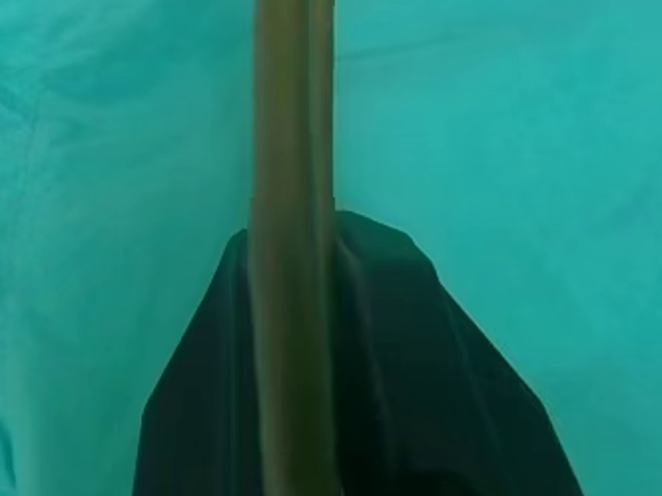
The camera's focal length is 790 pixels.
Query: From this vantage point, how far off is the surface at (651,110)?
[1] 0.273 meters
[2] 0.969 meters
[3] 0.515 meters
[4] 0.145 meters
Result: 4
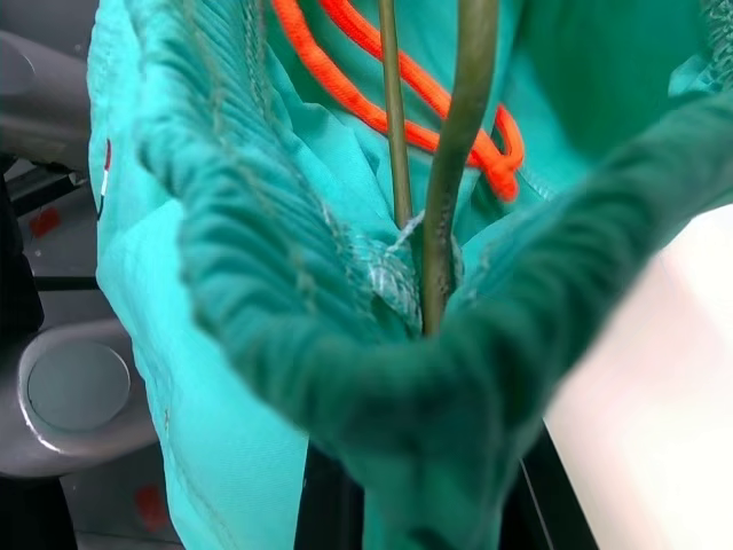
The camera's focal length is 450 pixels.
Query: From this vantage point, how far off is the surface at (580,304)?
[1] 0.259 meters
[2] 0.070 meters
[3] 0.499 meters
[4] 0.135 meters
Result: 2
